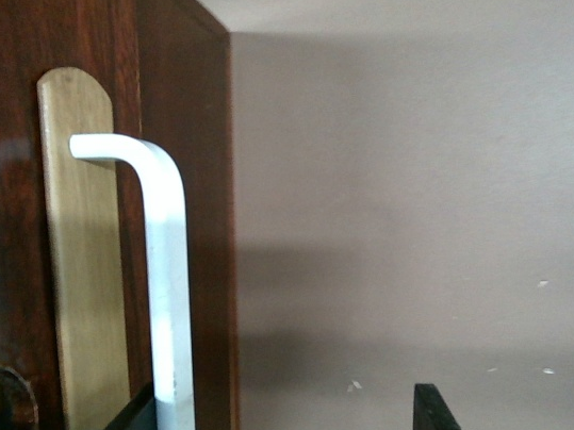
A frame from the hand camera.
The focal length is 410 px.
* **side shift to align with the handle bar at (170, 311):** 3.5 cm to the left.
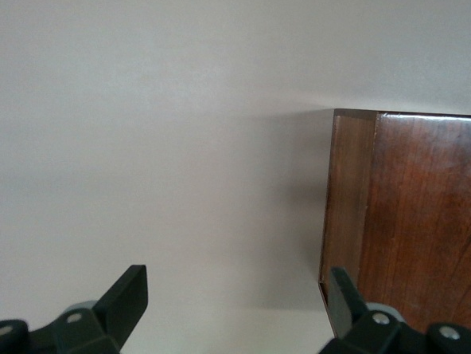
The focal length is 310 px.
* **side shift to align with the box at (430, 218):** 22.0 cm to the right.
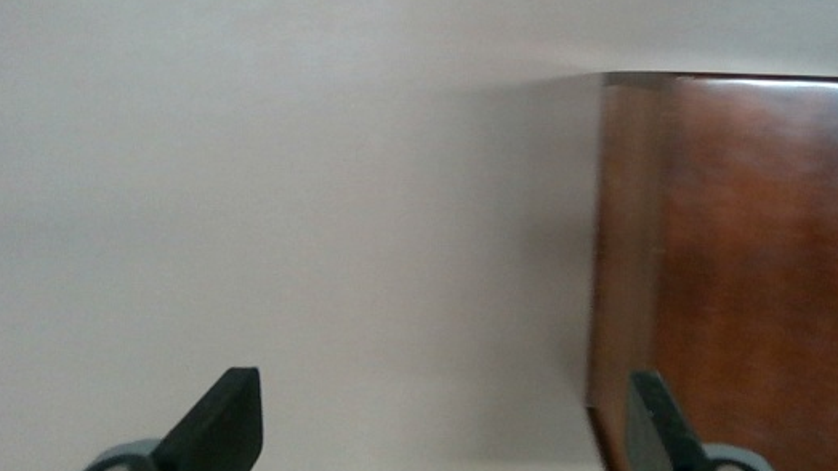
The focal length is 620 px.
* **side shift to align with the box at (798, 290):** 21.7 cm to the right.
